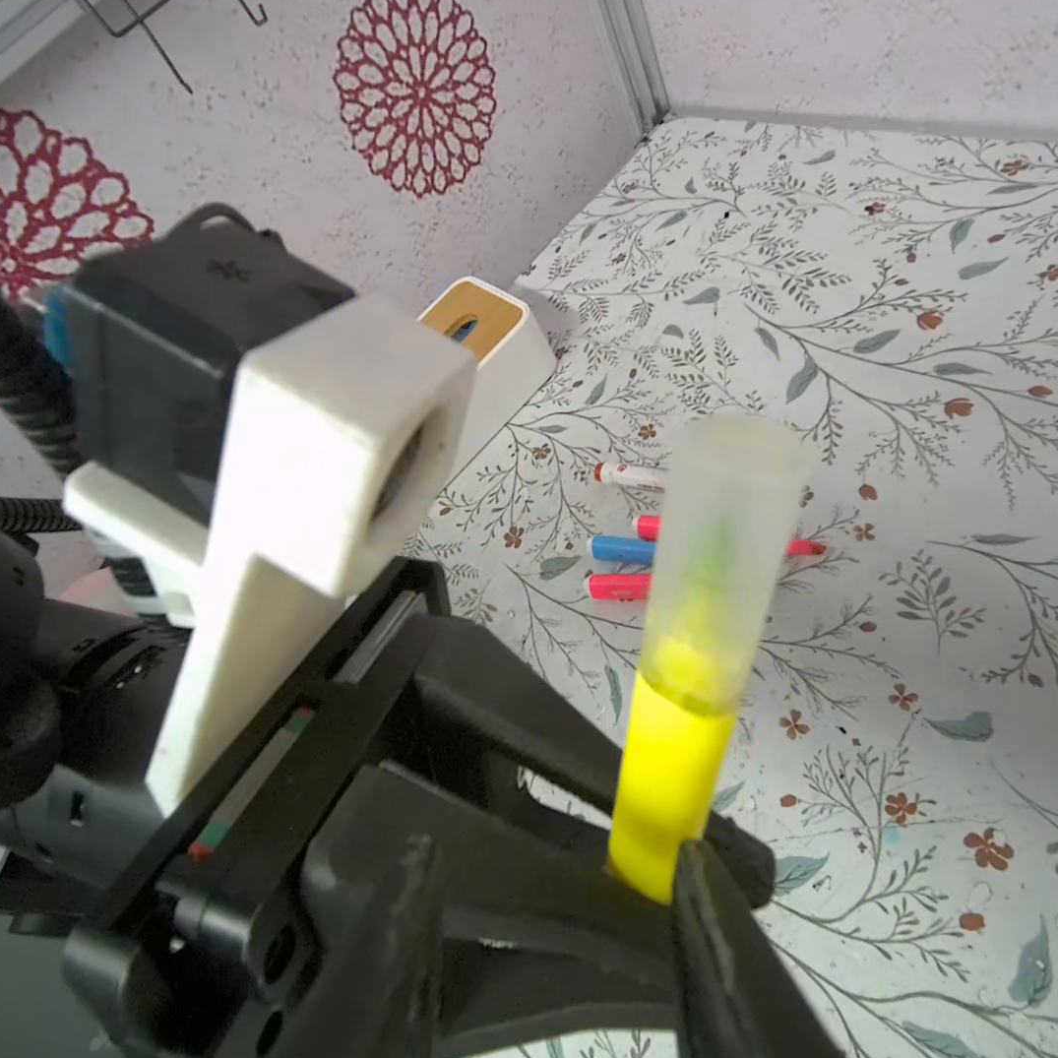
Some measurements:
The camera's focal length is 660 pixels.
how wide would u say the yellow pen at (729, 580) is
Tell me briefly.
Somewhere near 14 millimetres.

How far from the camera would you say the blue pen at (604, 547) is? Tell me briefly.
About 446 millimetres from the camera.

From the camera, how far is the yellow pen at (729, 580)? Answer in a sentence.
It's roughly 79 millimetres from the lens.

